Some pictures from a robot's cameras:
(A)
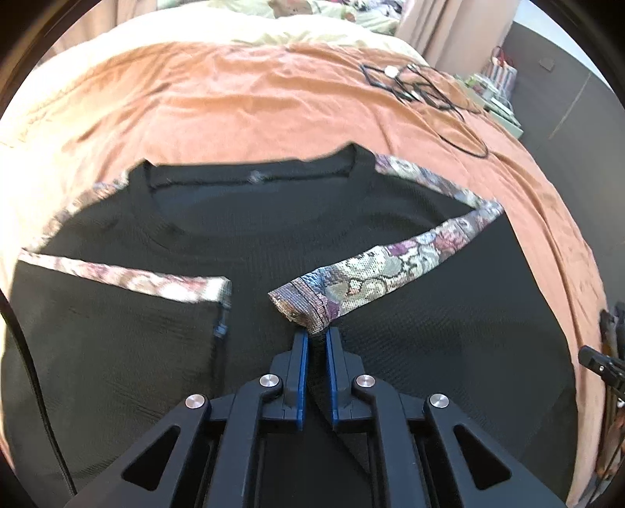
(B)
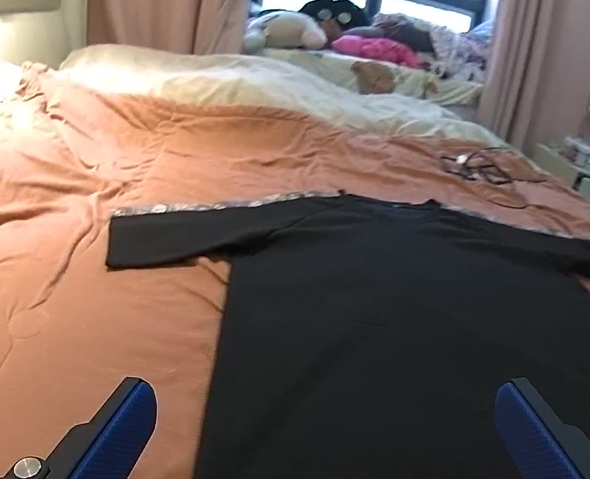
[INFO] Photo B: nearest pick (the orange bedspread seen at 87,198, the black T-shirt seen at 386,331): black T-shirt
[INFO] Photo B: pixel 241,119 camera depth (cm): 102.4
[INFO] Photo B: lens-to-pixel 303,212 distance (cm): 68.7
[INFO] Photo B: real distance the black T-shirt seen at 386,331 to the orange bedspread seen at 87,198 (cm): 55.5
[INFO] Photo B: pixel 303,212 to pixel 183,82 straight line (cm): 64.0
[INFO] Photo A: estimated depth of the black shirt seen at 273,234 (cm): 15.1
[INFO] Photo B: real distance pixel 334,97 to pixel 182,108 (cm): 52.1
